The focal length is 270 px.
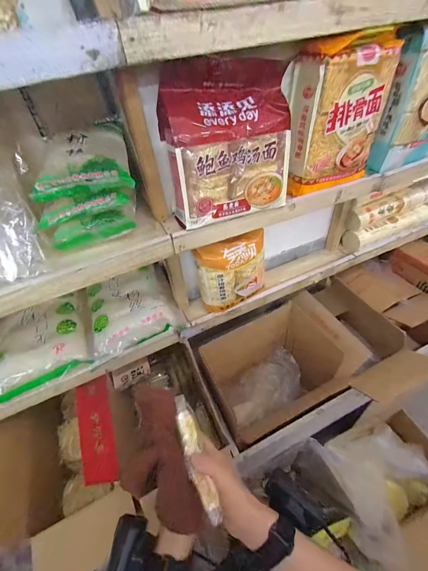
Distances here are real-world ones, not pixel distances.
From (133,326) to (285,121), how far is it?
0.508 meters

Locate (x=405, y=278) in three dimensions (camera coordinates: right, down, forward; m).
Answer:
(0.661, -0.025, 0.919)

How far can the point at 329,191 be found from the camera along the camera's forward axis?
0.602 metres

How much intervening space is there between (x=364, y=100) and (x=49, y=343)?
81.2cm

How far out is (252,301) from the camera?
72.1 centimetres

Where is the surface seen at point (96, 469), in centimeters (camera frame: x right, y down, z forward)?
(-24.3, 38.0, 55.1)

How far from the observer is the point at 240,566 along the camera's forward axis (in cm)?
40.6

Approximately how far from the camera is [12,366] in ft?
1.846

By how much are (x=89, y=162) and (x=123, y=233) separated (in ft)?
0.405

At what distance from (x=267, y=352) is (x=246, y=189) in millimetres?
581

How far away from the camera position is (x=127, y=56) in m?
0.318

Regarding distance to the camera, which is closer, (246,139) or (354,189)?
(246,139)

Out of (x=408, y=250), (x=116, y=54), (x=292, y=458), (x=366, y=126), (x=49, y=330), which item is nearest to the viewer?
(x=116, y=54)

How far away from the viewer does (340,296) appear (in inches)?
36.23

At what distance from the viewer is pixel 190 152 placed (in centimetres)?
43.4

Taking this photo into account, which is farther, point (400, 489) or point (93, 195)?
point (400, 489)

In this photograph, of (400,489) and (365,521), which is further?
(400,489)

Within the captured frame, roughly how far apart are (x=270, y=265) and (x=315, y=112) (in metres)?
0.423

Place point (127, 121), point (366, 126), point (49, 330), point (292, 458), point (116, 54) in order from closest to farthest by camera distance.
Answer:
point (116, 54), point (127, 121), point (366, 126), point (49, 330), point (292, 458)

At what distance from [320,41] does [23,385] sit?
0.813 m

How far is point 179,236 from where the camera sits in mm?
495

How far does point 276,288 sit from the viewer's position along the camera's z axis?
2.406ft

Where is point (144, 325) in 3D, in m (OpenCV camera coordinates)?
(-0.160, 0.091, 0.614)
